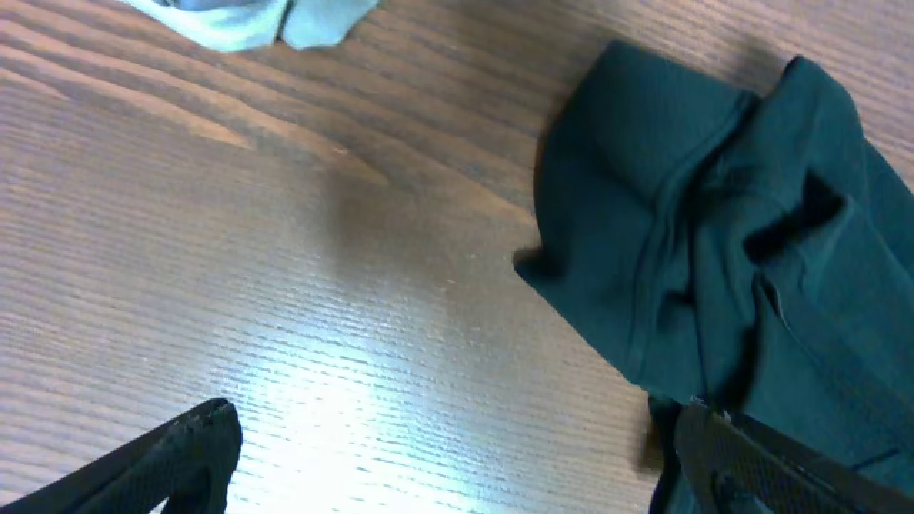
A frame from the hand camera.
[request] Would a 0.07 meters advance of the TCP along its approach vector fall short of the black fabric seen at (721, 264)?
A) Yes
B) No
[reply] A
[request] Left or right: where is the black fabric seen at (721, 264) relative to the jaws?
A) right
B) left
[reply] A
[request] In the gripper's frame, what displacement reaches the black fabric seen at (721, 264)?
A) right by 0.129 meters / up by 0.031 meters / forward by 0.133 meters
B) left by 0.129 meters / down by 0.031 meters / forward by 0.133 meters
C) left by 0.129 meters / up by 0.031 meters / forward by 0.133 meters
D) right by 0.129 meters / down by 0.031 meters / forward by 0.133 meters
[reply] D
